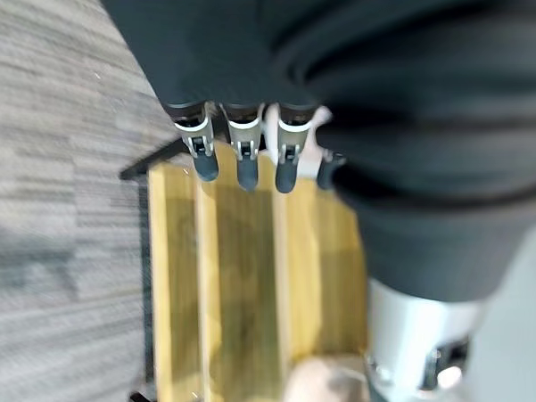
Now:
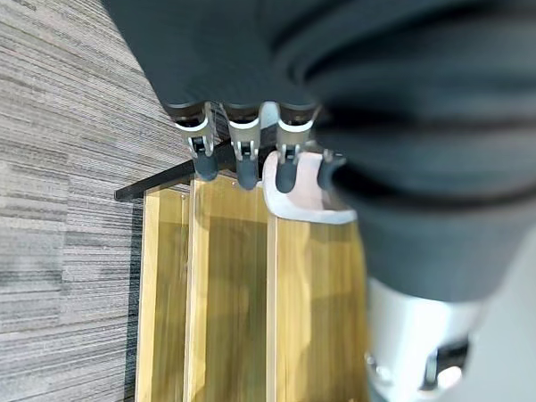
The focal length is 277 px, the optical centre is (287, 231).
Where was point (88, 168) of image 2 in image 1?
[91, 149]
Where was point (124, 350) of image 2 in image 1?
[141, 322]
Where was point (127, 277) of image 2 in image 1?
[138, 254]
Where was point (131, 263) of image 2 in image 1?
[141, 240]
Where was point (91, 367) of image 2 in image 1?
[111, 339]
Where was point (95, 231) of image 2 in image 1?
[104, 210]
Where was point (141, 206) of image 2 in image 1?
[146, 184]
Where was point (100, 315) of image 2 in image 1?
[115, 291]
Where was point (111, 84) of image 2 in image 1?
[106, 63]
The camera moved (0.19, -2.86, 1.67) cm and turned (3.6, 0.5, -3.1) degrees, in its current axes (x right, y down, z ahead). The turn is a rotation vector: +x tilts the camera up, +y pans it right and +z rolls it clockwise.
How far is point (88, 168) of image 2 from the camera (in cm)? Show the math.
Match in image 1: (91, 149)
Lens distortion: small
With the camera's turn undone = (91, 149) rotated by (-3.6, -0.5, 3.1) degrees = (95, 157)
Parallax in y = 157 − 168 = -11 px
Pixels from centre = 157 − 231 = -74 px
Depth = (focal length × move down − pixels from centre × move ahead) ÷ parallax = (277 × (-2.86) − (-74) × 1.67) ÷ (-11) = (-792.22 − (-123.58)) ÷ (-11) = -668.64 ÷ (-11) = 60.8 cm
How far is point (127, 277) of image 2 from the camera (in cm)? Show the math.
Match in image 1: (138, 254)
Lens distortion: small
With the camera's turn undone = (138, 254) rotated by (-3.6, -0.5, 3.1) degrees = (132, 264)
Parallax in y = 264 − 277 = -13 px
Pixels from centre = 264 − 231 = 33 px
Depth = (focal length × move down − pixels from centre × move ahead) ÷ parallax = (277 × (-2.86) − 33 × 1.67) ÷ (-13) = (-792.22 − 55.11) ÷ (-13) = -847.33 ÷ (-13) = 65.2 cm
